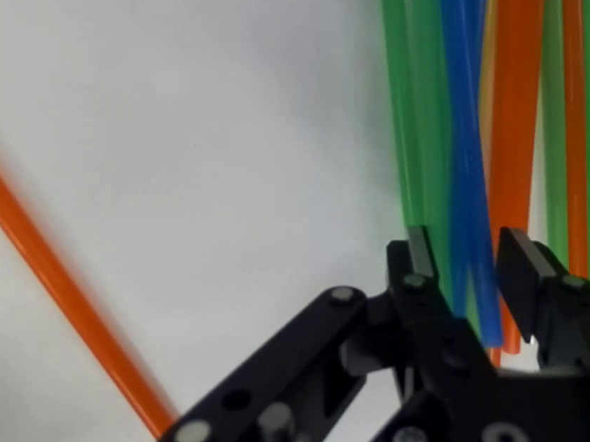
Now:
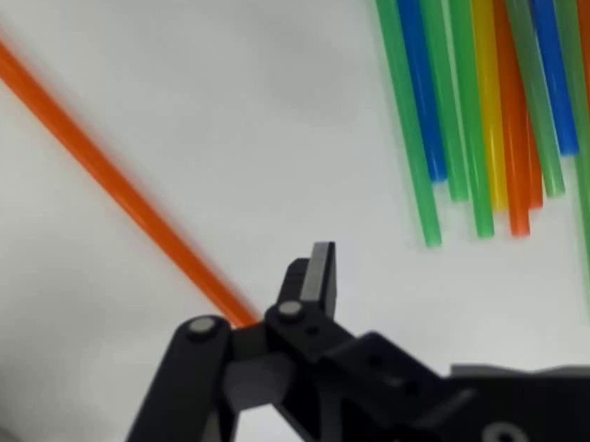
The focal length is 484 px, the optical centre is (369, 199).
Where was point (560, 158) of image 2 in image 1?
hidden
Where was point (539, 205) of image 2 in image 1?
[512, 347]
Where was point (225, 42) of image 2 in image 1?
[204, 148]
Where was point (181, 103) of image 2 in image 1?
[147, 204]
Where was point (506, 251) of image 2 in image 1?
hidden
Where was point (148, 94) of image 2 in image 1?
[112, 192]
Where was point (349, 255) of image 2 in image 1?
hidden
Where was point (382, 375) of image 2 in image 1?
on the gripper
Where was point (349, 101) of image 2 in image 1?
[327, 222]
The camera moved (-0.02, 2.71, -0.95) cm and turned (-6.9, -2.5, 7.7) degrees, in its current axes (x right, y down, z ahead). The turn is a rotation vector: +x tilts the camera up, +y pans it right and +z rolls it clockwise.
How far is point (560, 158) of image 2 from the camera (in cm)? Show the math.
Match in image 1: hidden, so can't triangulate
Depth ≈ 21.7 cm
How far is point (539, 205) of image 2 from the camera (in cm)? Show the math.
Match in image 1: (512, 347)
Lens distortion: small
With the camera's turn undone = (512, 347) rotated by (6.9, 2.5, -7.7) degrees = (546, 266)
Parallax in y = 266 - 205 = 61 px
Pixels from centre = 266 - 199 = 67 px
Depth = (focal length · move down - pixels from centre · move ahead) / parallax = (484 · 2.71 - 67 · (-0.95)) / 61 = (1311.64 - (-63.65)) / 61 = 1375.29 / 61 = 22.5 cm
